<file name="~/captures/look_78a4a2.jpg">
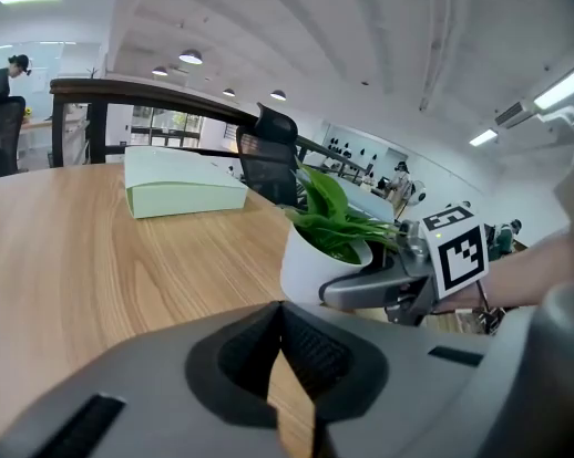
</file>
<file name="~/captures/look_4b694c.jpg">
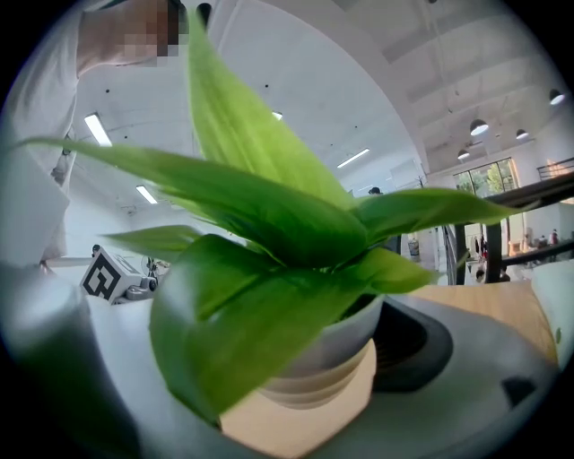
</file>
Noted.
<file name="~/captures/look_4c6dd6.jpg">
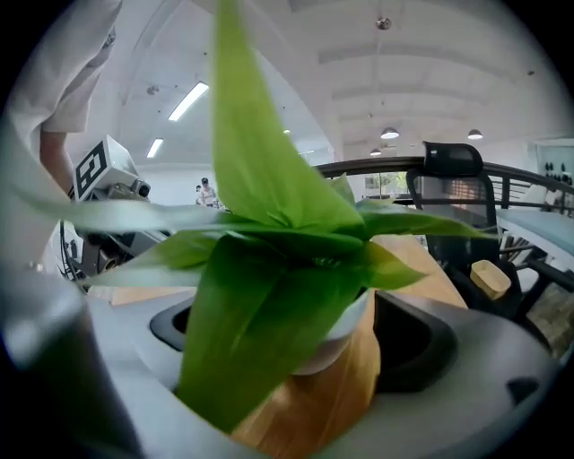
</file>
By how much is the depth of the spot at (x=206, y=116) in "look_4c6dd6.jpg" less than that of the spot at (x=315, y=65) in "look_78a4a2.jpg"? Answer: 55.4cm.
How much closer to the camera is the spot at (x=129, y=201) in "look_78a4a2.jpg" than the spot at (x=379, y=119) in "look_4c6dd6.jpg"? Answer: 321.0cm.
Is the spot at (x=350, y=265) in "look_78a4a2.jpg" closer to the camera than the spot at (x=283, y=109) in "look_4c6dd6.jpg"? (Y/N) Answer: Y.
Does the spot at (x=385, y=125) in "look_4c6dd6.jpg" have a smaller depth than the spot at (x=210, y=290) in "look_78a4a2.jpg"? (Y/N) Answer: N.
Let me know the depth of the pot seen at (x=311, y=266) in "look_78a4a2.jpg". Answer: 17.2cm.
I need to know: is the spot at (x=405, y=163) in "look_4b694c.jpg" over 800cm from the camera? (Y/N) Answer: N.
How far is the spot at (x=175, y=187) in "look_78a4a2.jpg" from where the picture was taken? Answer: 24.1cm.
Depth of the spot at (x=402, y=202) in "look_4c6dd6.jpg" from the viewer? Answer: 59.3cm.
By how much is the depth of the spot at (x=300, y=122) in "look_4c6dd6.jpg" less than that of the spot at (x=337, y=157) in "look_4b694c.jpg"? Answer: 69.4cm.
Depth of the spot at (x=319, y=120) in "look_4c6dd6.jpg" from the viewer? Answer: 212.7cm.
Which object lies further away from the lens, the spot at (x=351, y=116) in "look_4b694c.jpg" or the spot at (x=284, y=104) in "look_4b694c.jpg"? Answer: The spot at (x=351, y=116) in "look_4b694c.jpg".
